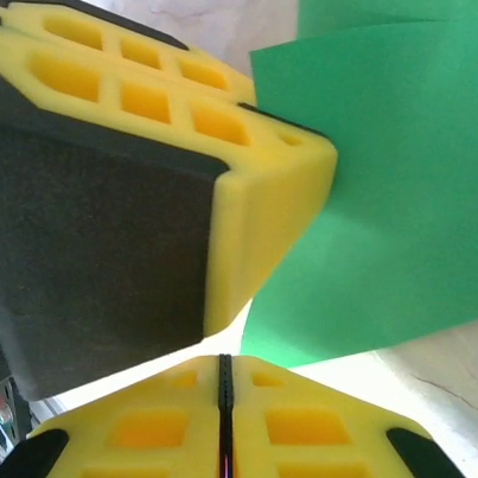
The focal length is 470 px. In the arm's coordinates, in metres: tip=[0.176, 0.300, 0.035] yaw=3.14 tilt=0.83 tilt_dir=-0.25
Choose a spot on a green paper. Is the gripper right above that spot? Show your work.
Green paper: at (463, 216)
Going straight down, the gripper lands at: (307, 329)
Error right in the picture ≈ 0.031 m
Error up in the picture ≈ 0.035 m
Picture right, in the arm's axes = (cos(yaw), sin(yaw)) = (cos(3.14), sin(3.14)) = (-1.000, 0.002)
Picture up, in the arm's axes = (-sin(yaw), cos(yaw)) = (-0.002, -1.000)
Move = error right × picture right + error up × picture up = 0.031 × (-1.000, 0.002) + 0.035 × (-0.002, -1.000) = (-0.031, -0.035) m
Goal = tip + move = (0.176, 0.300) + (-0.031, -0.035) = (0.145, 0.265) m
Length of the move = √((-0.031)² + (-0.035)²) = 0.047 m
Lined up (within 0.02 m)? 0.047 ≥ 0.02, so no
